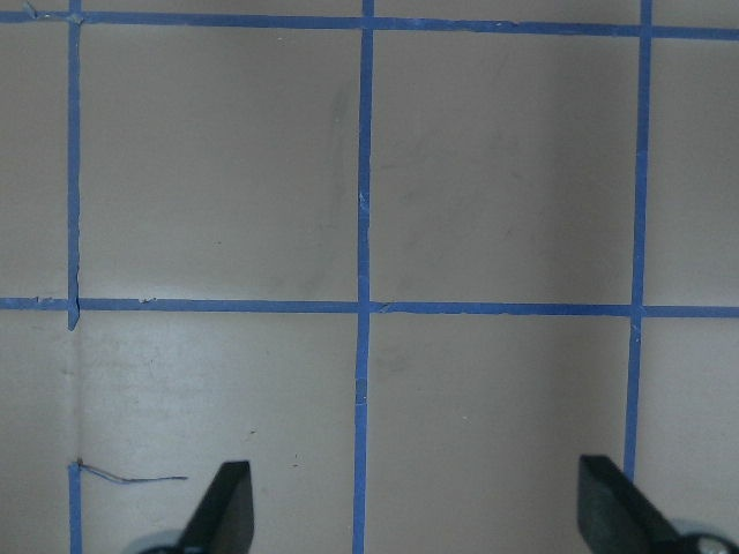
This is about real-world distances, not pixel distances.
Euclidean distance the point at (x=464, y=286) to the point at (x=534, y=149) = 13.1 cm
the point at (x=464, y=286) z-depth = 46.4 cm
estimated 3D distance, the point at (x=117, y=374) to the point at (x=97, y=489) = 10.4 cm
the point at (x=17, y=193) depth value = 45.0 cm
